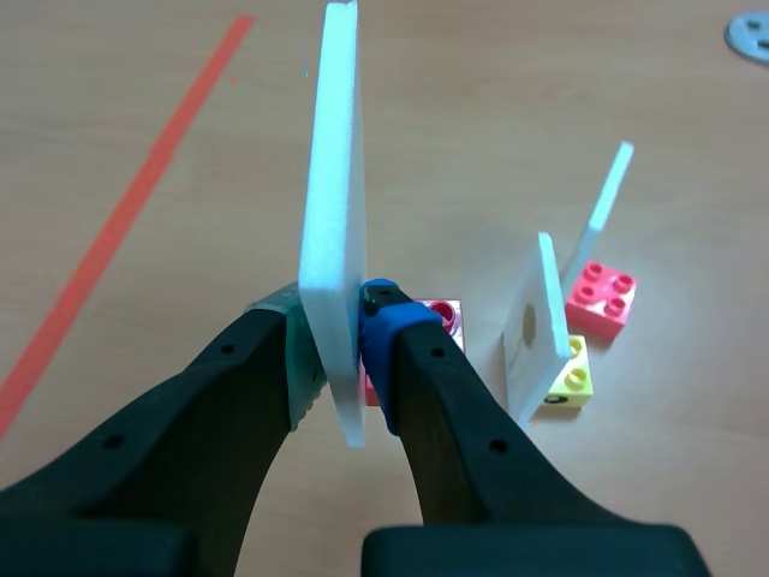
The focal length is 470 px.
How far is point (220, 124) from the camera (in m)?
0.383
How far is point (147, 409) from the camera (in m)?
0.070
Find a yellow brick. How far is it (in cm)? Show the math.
Pixel: (572, 387)
Edge pixels: (565, 406), (587, 350)
Size in the image = sqrt((587 - 565)^2 + (406 - 350)^2) = 60 px
Real size: about 3.1 cm
Depth = focal length * real size / size in the image = 470 * 3.1 / 60 = 24.3 cm
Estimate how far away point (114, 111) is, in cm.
40.0
